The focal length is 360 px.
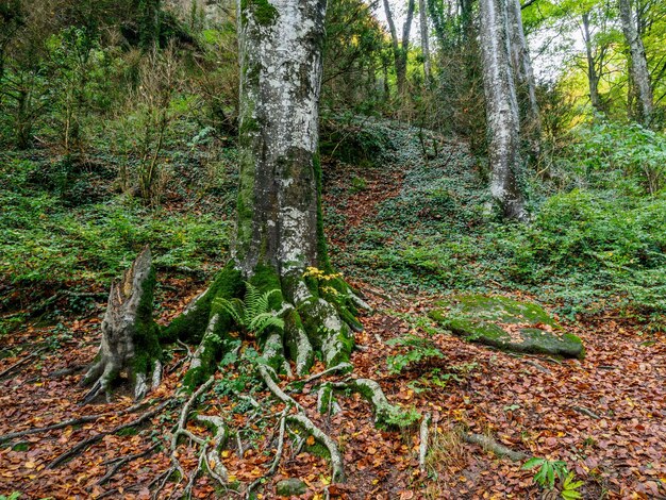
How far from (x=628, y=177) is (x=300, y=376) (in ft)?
37.5

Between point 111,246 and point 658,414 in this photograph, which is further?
point 111,246

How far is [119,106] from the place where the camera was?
383 inches

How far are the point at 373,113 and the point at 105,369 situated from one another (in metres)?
11.3

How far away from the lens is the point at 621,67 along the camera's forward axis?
20.9 metres

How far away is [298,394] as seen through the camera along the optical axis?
3451 mm

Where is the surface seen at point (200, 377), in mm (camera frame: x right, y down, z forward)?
(-1339, 1285, 3650)

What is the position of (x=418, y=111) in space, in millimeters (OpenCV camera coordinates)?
(3208, -5200, 13523)

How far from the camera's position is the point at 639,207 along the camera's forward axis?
763cm

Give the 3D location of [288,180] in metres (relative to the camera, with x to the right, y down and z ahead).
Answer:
(-0.54, -0.85, 4.42)

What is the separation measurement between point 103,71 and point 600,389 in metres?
13.6

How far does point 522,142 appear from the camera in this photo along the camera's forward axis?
12.1m

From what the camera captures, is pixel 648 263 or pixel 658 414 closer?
pixel 658 414

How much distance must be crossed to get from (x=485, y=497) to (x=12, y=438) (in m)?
3.80

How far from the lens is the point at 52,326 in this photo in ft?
16.0

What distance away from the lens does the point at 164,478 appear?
2.69 meters

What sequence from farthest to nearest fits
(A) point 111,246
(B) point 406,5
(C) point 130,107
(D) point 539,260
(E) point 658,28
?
(B) point 406,5, (E) point 658,28, (C) point 130,107, (D) point 539,260, (A) point 111,246

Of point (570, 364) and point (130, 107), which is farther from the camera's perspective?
point (130, 107)

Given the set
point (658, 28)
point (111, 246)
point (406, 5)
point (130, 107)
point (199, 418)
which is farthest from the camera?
point (406, 5)

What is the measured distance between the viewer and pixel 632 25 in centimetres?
1143

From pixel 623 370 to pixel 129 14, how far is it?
1808 cm

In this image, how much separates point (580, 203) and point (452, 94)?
7646 mm

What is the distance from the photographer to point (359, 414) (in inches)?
126
